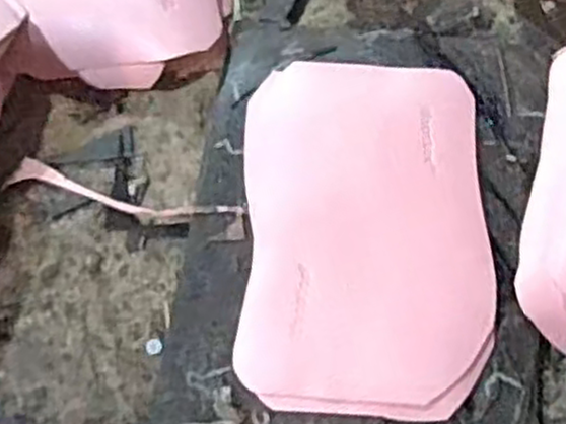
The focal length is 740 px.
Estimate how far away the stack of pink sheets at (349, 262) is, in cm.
56.4
